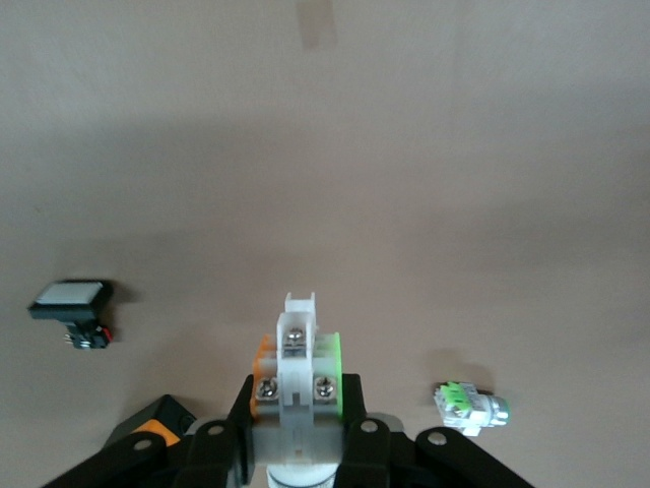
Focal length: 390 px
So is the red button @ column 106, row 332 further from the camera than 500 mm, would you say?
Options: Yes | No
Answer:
No
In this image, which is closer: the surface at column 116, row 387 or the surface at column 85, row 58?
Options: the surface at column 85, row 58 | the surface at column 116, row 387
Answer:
the surface at column 85, row 58
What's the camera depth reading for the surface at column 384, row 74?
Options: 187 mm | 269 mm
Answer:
269 mm
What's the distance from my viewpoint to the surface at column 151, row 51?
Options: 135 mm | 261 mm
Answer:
261 mm
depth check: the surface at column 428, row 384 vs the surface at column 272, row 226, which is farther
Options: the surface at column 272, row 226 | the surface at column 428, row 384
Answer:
the surface at column 428, row 384
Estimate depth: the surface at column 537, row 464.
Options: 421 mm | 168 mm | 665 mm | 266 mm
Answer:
421 mm
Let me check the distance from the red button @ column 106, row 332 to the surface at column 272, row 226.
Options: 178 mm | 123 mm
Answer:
178 mm
